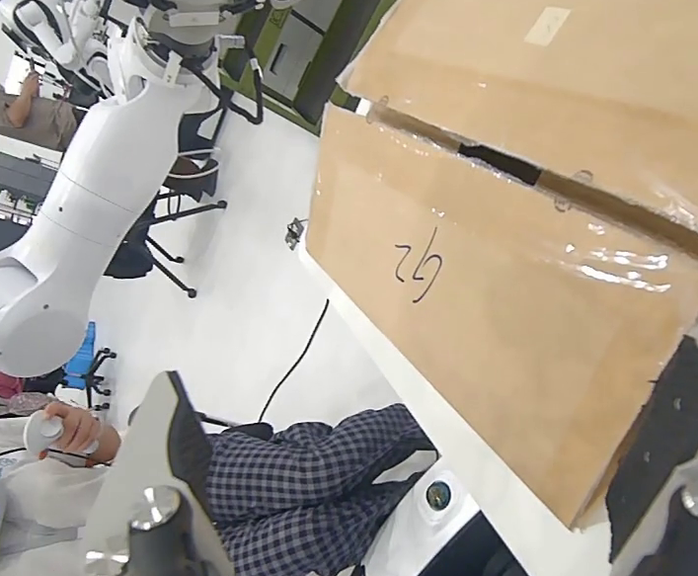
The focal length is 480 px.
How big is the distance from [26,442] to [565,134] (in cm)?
101.4

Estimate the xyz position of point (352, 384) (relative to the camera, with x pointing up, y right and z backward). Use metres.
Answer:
(-0.327, -0.003, -1.583)

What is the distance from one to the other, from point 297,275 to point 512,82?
6.135 feet

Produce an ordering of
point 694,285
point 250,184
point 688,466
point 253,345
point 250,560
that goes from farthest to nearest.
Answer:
point 250,184
point 253,345
point 250,560
point 694,285
point 688,466

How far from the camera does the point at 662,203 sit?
16.0cm

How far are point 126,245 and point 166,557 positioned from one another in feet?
10.019

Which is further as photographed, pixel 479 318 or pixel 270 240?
pixel 270 240

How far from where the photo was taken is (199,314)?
111.83 inches

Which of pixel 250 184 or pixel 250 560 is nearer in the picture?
pixel 250 560

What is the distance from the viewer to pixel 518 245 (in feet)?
0.735

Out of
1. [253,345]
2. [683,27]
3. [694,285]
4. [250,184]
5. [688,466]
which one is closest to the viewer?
[688,466]

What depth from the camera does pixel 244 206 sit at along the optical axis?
2.720 meters

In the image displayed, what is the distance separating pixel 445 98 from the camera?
0.296m

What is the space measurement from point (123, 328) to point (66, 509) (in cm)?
335.2

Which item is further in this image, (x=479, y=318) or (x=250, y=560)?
(x=250, y=560)

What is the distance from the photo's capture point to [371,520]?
847mm

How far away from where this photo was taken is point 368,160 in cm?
35.6

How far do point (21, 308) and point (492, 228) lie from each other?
487 mm

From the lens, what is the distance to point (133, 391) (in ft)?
11.257

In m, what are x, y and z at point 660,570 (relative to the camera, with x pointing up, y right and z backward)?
(-0.040, 0.043, -0.055)

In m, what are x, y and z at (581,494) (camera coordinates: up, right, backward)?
(-0.085, 0.094, -0.173)

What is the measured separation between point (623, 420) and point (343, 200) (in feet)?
0.895

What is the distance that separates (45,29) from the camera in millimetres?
3045
